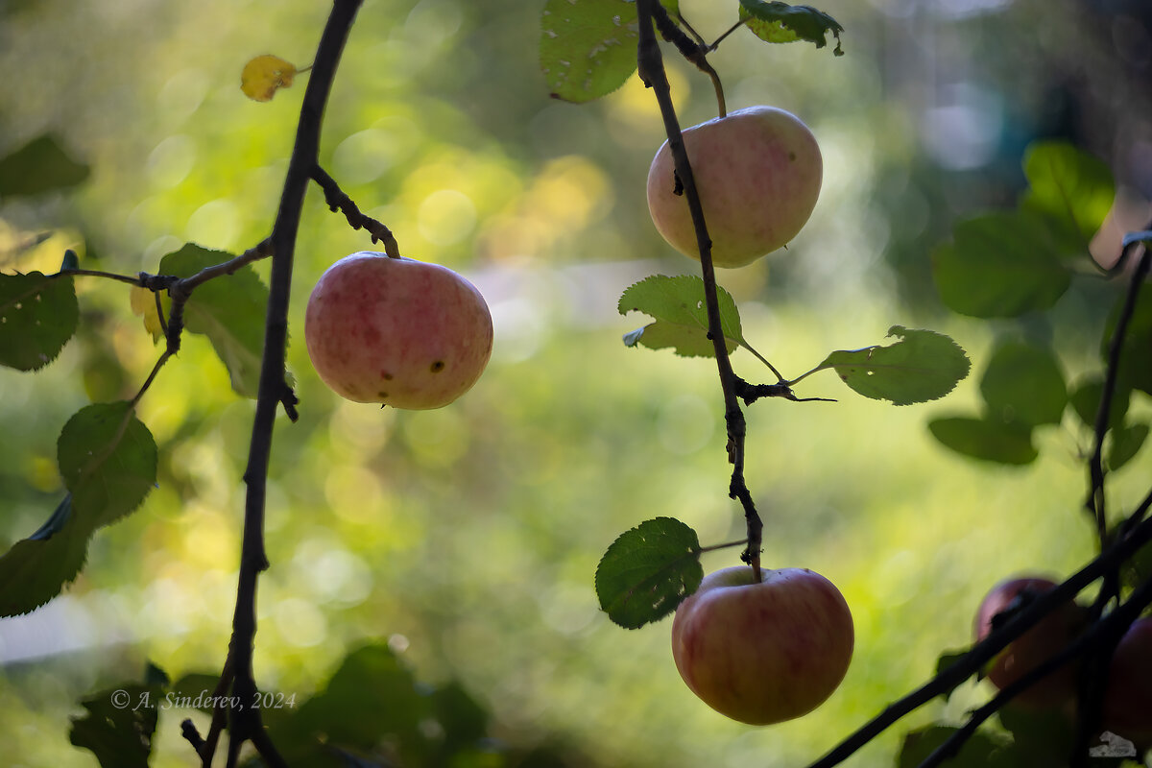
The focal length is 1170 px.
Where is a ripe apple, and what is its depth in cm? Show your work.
Location: (396, 332)
Endpoints: (304, 313), (491, 350)
Apparent size = sqrt((491 - 304)^2 + (350 - 313)^2) = 191 px
Physical size ≈ 7.0 cm
Distance from the camera = focal length * physical size / apparent size = 1170 * 7.0 / 191 = 42.9 cm
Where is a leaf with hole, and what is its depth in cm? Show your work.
Location: (902, 368)
Endpoints: (813, 371), (970, 364)
Apparent size = sqrt((970 - 813)^2 + (371 - 364)^2) = 157 px
Physical size ≈ 5.6 cm
Distance from the camera = focal length * physical size / apparent size = 1170 * 5.6 / 157 = 41.7 cm
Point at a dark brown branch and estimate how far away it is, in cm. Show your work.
Location: (353, 212)
Endpoints: (312, 172), (398, 254)
Apparent size = sqrt((398 - 312)^2 + (254 - 172)^2) = 119 px
Physical size ≈ 4.0 cm
Distance from the camera = focal length * physical size / apparent size = 1170 * 4.0 / 119 = 39.3 cm
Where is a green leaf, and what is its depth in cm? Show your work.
Location: (225, 312)
Endpoints: (190, 243), (258, 388)
Apparent size = sqrt((258 - 190)^2 + (388 - 243)^2) = 160 px
Physical size ≈ 6.3 cm
Distance from the camera = focal length * physical size / apparent size = 1170 * 6.3 / 160 = 46.1 cm
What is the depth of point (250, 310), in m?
0.455
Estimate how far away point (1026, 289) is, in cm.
56.6
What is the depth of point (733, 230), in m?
0.440
